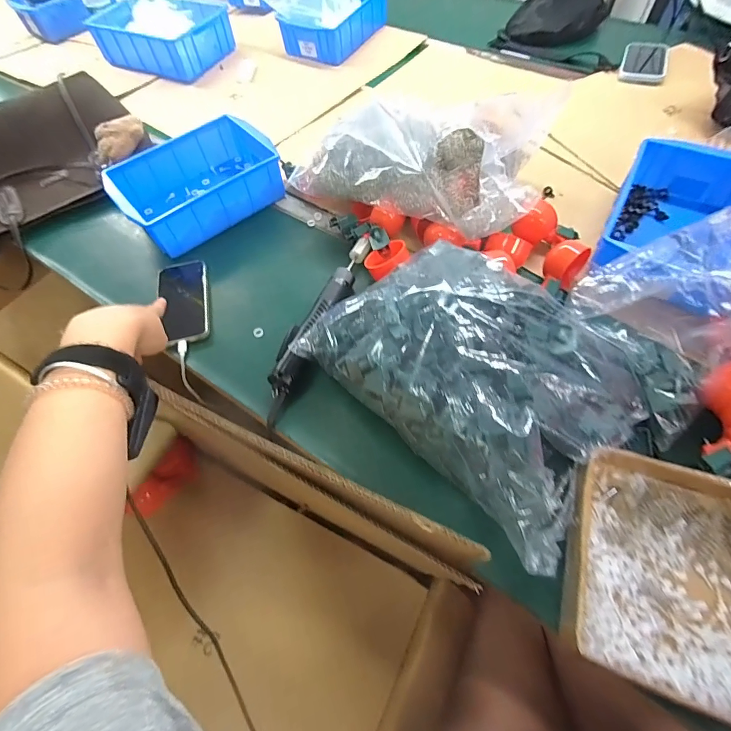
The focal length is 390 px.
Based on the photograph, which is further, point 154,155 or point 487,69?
point 487,69

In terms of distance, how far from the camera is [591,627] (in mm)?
342

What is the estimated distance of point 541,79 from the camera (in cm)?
81.6

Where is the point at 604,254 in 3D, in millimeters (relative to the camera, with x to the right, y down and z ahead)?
(321, -148, 518)

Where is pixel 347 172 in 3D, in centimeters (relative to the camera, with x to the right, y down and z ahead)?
(-2.6, -28.1, 56.1)

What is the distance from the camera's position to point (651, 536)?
0.38 metres

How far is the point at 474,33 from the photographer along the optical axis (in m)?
0.93

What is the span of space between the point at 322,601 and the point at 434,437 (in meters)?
0.27

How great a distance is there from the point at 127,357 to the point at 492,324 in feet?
1.11

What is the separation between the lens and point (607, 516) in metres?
0.39

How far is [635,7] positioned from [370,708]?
107.58 inches

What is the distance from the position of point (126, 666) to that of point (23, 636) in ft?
0.16

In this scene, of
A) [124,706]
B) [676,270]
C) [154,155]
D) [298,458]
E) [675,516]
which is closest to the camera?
[124,706]

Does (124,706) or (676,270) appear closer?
(124,706)

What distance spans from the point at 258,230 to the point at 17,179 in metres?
0.47

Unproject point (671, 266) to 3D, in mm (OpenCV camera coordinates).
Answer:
(328, -107, 414)

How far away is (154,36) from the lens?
0.86 metres

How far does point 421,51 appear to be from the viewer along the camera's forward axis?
914mm

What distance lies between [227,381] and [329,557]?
274mm

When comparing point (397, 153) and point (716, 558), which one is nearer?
point (716, 558)

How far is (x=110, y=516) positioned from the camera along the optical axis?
242mm

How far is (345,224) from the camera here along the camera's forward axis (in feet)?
1.99

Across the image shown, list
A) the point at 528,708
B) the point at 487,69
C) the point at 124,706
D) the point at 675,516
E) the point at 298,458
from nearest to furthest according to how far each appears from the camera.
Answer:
the point at 124,706
the point at 298,458
the point at 675,516
the point at 528,708
the point at 487,69
